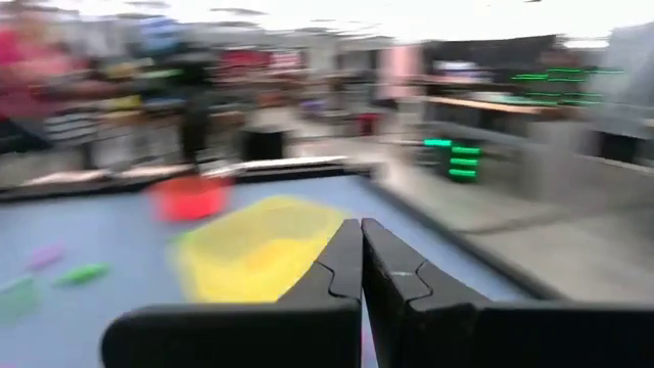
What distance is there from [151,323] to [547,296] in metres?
0.439

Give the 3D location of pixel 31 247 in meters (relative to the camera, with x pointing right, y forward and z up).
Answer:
(-0.395, 0.441, -0.085)

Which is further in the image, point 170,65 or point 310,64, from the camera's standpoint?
point 310,64

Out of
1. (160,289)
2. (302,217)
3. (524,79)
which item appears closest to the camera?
(160,289)

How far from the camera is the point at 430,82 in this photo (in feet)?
13.181

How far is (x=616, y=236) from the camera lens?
96.87 inches

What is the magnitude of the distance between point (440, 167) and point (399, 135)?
0.869m

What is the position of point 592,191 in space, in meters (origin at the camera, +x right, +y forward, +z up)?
(2.701, 3.338, -0.076)

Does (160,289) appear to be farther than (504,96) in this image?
No

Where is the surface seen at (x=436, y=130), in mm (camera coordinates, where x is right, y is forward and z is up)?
(1320, 3952, 641)

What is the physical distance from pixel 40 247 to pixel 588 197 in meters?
4.071

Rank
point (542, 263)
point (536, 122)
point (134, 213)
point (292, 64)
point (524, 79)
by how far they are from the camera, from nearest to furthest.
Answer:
point (134, 213) < point (542, 263) < point (536, 122) < point (524, 79) < point (292, 64)

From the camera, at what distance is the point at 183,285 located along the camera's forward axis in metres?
0.378

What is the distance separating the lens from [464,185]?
3.424 metres

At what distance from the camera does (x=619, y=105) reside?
9.376 feet

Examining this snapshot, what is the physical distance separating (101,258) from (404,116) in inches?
163.98

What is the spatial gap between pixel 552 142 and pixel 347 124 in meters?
2.298

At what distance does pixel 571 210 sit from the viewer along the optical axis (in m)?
2.927

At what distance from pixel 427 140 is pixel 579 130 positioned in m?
1.415

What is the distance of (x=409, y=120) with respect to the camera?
4.233 metres

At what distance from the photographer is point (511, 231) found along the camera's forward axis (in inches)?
97.53

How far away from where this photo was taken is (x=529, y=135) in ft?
10.121
